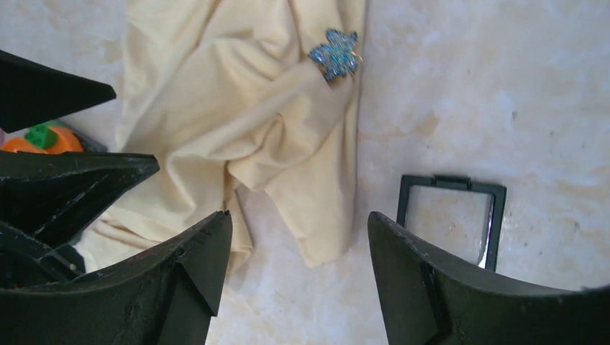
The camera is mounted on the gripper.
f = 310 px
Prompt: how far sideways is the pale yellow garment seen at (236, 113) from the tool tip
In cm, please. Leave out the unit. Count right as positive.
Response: -5.0

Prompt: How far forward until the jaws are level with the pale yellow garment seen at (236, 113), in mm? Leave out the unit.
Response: 113

